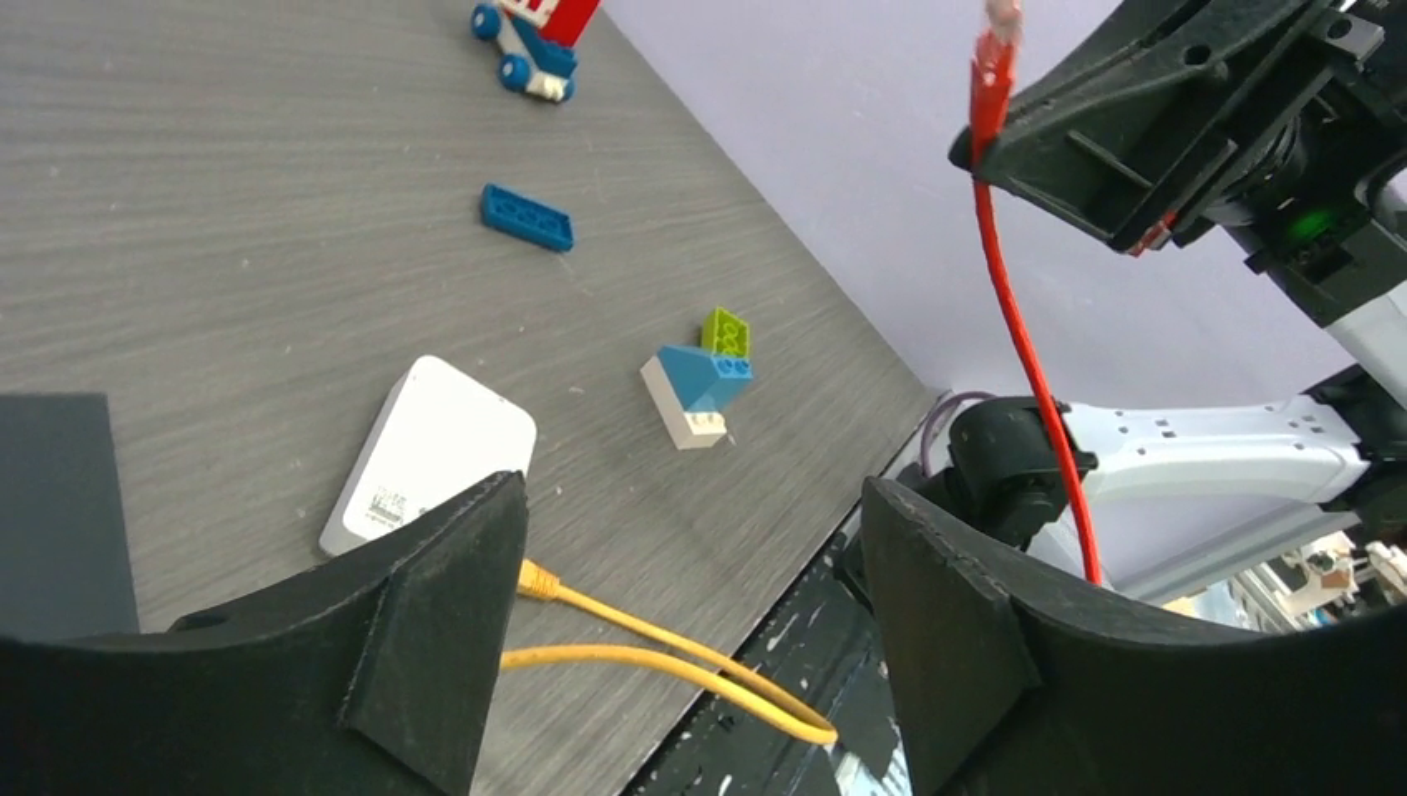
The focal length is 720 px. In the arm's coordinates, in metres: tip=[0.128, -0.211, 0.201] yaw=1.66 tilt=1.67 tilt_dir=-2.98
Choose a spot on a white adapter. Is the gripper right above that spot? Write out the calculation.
White adapter: pixel (452, 435)
Going straight down, the gripper lands at: (371, 764)
Error right in the image ≈ -0.017 m (as if seen from straight overhead; perspective puts the point's pixel right of the landing spot)
Error up in the image ≈ 0.131 m
Image right, in the arm's axes = (cos(yaw), sin(yaw)) = (cos(1.66), sin(1.66)) = (-0.089, 0.996)
Image up, in the arm's axes = (-sin(yaw), cos(yaw)) = (-0.996, -0.089)
Move = error right * image right + error up * image up = -0.017 * (-0.089, 0.996) + 0.131 * (-0.996, -0.089) = (-0.129, -0.029) m
Target = tip + move = (0.128, -0.211) + (-0.129, -0.029) = (-0.001, -0.240) m
Length of the move = sqrt((-0.129)^2 + (-0.029)^2) = 0.132 m
Lined up (within 0.02 m)? 0.132 >= 0.02, so no
